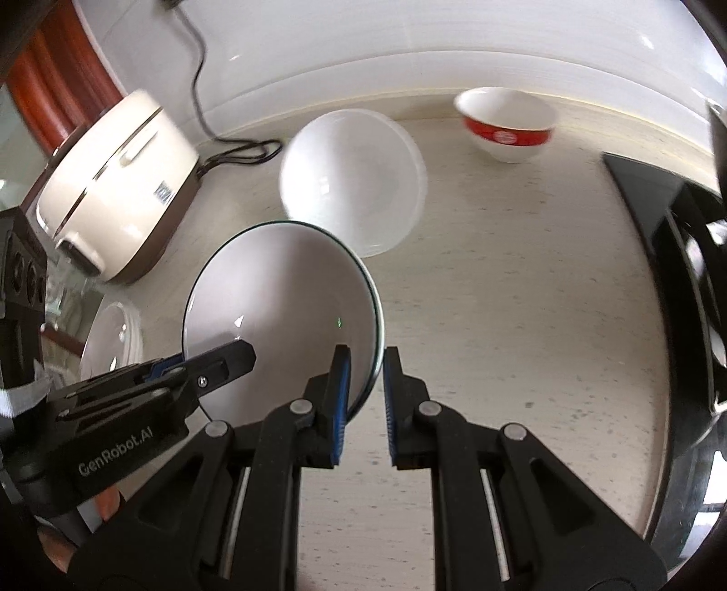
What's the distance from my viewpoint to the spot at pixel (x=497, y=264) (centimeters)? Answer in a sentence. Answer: The depth of the spot at pixel (x=497, y=264) is 23.7 cm.
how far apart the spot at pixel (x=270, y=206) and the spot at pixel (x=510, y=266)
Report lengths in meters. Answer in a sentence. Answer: The estimated distance from the spot at pixel (x=510, y=266) to the spot at pixel (x=270, y=206) is 0.316 m.
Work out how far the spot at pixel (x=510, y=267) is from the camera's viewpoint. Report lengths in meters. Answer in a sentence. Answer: Measured from the camera, the spot at pixel (x=510, y=267) is 0.233 m away.
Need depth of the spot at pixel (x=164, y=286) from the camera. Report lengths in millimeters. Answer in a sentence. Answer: Looking through the camera, the spot at pixel (x=164, y=286) is about 352 mm away.
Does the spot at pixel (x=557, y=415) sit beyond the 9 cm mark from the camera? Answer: yes
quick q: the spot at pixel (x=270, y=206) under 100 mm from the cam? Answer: no
